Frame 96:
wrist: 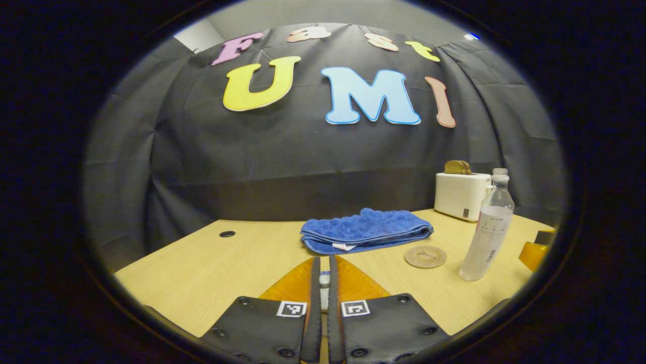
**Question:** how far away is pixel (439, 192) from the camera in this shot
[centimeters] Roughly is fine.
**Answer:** 50

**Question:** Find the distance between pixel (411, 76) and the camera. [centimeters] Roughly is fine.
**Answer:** 51

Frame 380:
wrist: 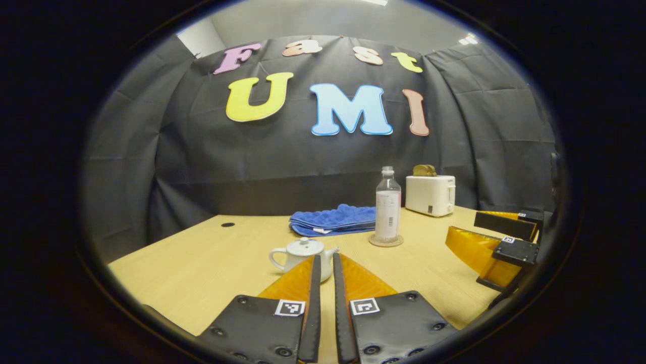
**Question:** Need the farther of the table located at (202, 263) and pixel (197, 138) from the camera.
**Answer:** pixel (197, 138)

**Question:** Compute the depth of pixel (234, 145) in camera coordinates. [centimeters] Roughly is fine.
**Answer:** 63

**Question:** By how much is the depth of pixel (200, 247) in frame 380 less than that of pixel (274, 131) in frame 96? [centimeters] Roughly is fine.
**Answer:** 21

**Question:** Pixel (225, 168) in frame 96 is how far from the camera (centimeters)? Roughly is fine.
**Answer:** 53

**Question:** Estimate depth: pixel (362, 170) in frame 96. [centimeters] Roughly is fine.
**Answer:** 56

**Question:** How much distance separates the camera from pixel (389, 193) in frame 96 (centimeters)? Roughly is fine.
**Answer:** 58

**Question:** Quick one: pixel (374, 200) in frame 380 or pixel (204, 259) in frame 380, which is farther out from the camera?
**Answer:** pixel (374, 200) in frame 380

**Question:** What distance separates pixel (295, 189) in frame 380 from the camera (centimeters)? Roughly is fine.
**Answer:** 68

